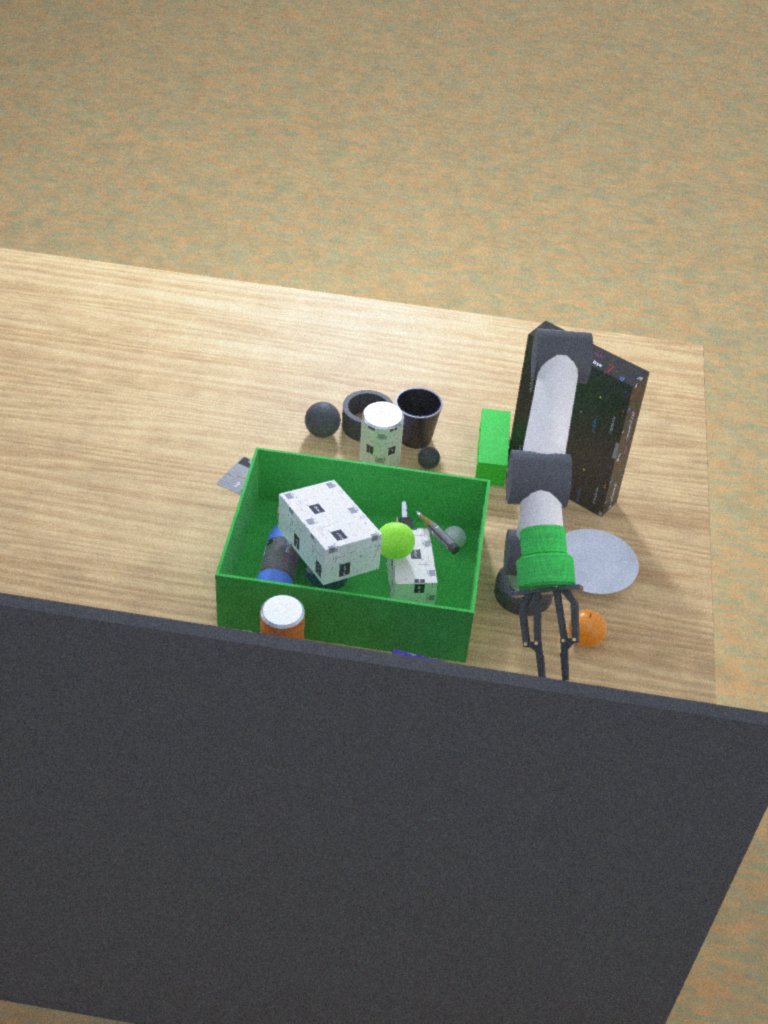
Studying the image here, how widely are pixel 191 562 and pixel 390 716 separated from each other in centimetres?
64.0

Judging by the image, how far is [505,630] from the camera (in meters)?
2.15

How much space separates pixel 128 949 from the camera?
7.376 ft

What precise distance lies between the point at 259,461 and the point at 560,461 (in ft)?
2.12

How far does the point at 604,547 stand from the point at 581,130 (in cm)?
309.6

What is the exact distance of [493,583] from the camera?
221.7cm

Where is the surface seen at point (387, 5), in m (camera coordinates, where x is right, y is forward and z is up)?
(0.015, 5.649, 2.159)

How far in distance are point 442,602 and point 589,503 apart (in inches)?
14.02

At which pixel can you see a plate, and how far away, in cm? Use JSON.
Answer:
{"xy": [601, 561], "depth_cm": 226.3}

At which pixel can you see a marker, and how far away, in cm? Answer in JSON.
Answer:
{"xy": [440, 534], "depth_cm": 216.1}

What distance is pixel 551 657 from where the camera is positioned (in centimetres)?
211.1

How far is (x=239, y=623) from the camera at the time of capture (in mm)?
2103

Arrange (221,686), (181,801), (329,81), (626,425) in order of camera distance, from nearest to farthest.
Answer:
(221,686) → (181,801) → (626,425) → (329,81)

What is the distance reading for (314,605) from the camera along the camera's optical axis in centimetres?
204.8

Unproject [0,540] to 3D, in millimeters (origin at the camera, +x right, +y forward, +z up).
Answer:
(-642, 2220, -48)

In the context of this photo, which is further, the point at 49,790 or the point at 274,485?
the point at 274,485

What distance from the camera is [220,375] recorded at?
2565mm

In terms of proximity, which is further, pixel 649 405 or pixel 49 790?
pixel 649 405

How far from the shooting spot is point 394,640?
207.9cm
